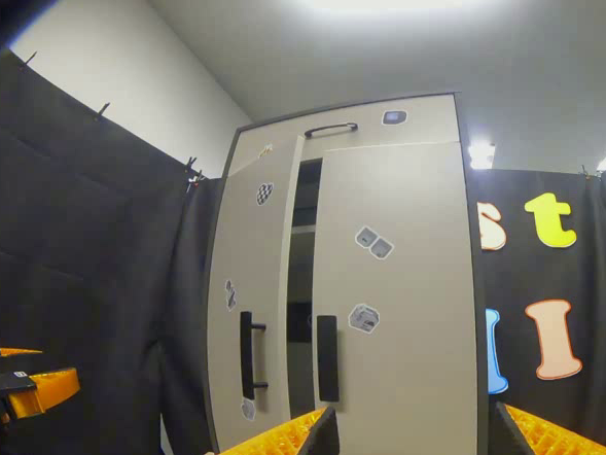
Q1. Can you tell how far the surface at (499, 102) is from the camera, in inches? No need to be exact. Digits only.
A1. 76

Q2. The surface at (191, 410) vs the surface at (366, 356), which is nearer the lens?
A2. surface at (366, 356)

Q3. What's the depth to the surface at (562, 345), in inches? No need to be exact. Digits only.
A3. 29

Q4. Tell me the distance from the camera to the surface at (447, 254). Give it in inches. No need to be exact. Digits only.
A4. 18

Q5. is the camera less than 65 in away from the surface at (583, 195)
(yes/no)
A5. Yes.

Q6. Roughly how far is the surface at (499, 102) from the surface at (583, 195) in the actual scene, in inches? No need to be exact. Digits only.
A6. 52

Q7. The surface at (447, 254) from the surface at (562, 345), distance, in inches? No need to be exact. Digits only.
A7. 30

